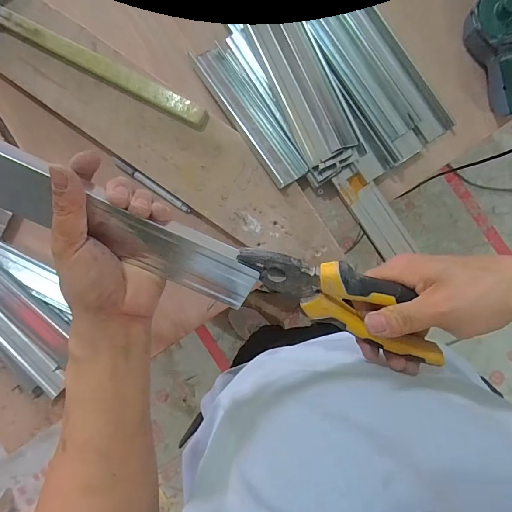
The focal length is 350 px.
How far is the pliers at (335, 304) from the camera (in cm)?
27.9
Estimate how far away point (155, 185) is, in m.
0.522
